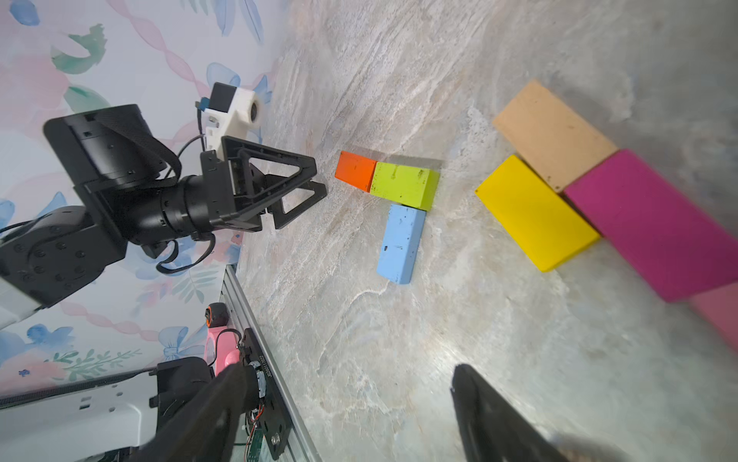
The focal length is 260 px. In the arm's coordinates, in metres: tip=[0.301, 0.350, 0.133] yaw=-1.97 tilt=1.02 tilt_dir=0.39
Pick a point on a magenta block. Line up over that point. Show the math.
Magenta block: pixel (654, 228)
Going straight down, the gripper lands at: (491, 335)
Gap right in the image: about 0.079 m
Gap up in the image: about 0.055 m
Image right, in the arm's axes = (cos(yaw), sin(yaw)) = (cos(-1.97), sin(-1.97)) = (-0.389, -0.921)
Image up, in the arm's axes = (-sin(yaw), cos(yaw)) = (0.921, -0.389)
Move = gap right * image right + gap up * image up = 0.079 * (-0.389, -0.921) + 0.055 * (0.921, -0.389) = (0.020, -0.094) m
Target = tip + move = (0.301, 0.350) + (0.020, -0.094) = (0.321, 0.256) m
Distance to move = sqrt(0.020^2 + (-0.094)^2) = 0.096 m
Lined up before the move (within 0.02 m)? 0.096 >= 0.02, so no
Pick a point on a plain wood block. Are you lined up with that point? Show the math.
Plain wood block: pixel (553, 134)
Going straight down, the gripper lands at: (491, 335)
Gap right in the image: about 0.049 m
Gap up in the image: about 0.108 m
Image right, in the arm's axes = (cos(yaw), sin(yaw)) = (cos(-1.97), sin(-1.97)) = (-0.389, -0.921)
Image up, in the arm's axes = (-sin(yaw), cos(yaw)) = (0.921, -0.389)
Move = gap right * image right + gap up * image up = 0.049 * (-0.389, -0.921) + 0.108 * (0.921, -0.389) = (0.080, -0.087) m
Target = tip + move = (0.301, 0.350) + (0.080, -0.087) = (0.381, 0.263) m
Distance to move = sqrt(0.080^2 + (-0.087)^2) = 0.118 m
Lined up (within 0.02 m)? 0.118 >= 0.02, so no
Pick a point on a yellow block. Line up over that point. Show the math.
Yellow block: pixel (534, 211)
Going straight down, the gripper lands at: (491, 335)
Gap right in the image: about 0.036 m
Gap up in the image: about 0.069 m
Image right, in the arm's axes = (cos(yaw), sin(yaw)) = (cos(-1.97), sin(-1.97)) = (-0.389, -0.921)
Image up, in the arm's axes = (-sin(yaw), cos(yaw)) = (0.921, -0.389)
Move = gap right * image right + gap up * image up = 0.036 * (-0.389, -0.921) + 0.069 * (0.921, -0.389) = (0.050, -0.060) m
Target = tip + move = (0.301, 0.350) + (0.050, -0.060) = (0.351, 0.290) m
Distance to move = sqrt(0.050^2 + (-0.060)^2) = 0.078 m
Lined up before the move (within 0.02 m)? 0.078 >= 0.02, so no
